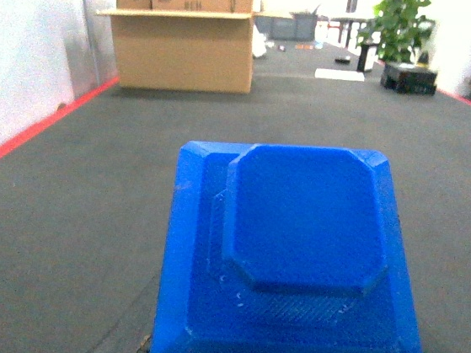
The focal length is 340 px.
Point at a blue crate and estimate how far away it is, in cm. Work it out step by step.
Location: (248, 296)
Edge pixels: (164, 259), (406, 270)
Apparent span = sqrt((406 - 164)^2 + (270 - 259)^2) = 242 px
True span: about 4.7 cm
Distance = focal length * true span / apparent span = 340 * 4.7 / 242 = 6.6 cm
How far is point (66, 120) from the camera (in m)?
0.894
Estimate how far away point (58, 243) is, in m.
0.455
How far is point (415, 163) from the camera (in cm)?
73.0
